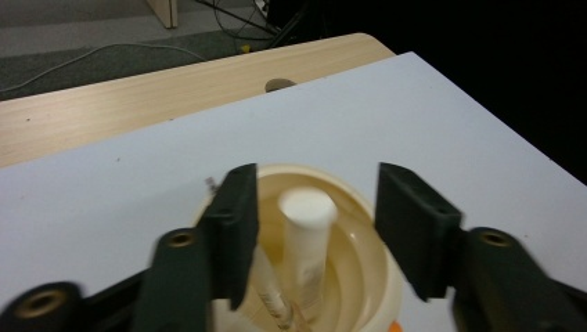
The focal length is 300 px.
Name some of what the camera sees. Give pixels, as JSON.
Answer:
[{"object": "white marker", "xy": [305, 240]}, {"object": "holder", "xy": [360, 267]}, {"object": "thinner pen", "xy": [274, 299]}]

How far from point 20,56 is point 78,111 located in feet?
4.323

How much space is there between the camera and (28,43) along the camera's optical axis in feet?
4.081

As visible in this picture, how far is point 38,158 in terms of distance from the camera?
0.232 metres

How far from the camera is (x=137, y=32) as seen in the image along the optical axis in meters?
1.459

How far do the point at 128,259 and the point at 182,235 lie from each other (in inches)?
6.53

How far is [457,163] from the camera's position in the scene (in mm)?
345

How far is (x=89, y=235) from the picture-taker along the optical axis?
0.207 metres

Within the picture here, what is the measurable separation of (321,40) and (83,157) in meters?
0.383

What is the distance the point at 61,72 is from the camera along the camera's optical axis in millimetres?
1193

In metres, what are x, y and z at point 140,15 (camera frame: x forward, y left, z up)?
(1.543, 0.791, 0.779)

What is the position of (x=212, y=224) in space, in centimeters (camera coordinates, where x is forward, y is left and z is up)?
(7.1, 1.9, -1.4)

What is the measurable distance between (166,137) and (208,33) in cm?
150.9

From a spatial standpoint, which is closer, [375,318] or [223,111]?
[375,318]

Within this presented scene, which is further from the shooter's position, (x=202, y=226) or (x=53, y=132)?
(x=53, y=132)

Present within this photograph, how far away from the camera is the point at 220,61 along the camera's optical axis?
0.394 metres

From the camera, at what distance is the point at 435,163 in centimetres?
33.6

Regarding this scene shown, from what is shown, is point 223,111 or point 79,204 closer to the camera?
point 79,204
